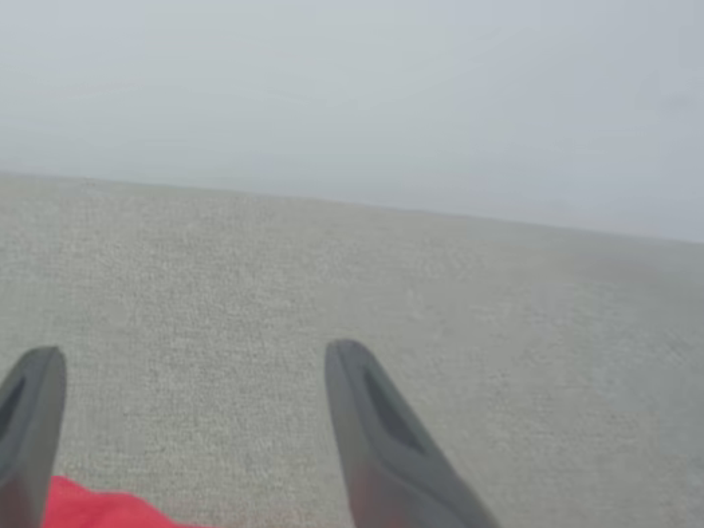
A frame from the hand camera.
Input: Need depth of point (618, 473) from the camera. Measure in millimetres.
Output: That's 321mm.
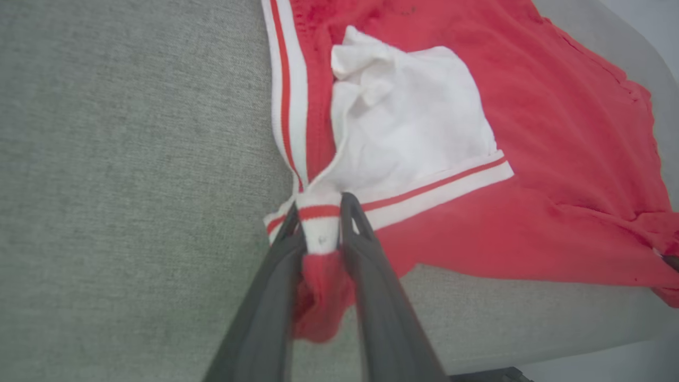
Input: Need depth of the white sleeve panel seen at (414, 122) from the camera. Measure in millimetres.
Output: That's 143mm.
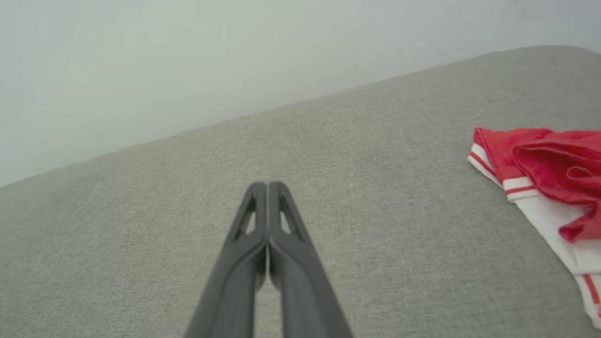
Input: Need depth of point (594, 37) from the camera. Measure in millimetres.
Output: That's 627mm.
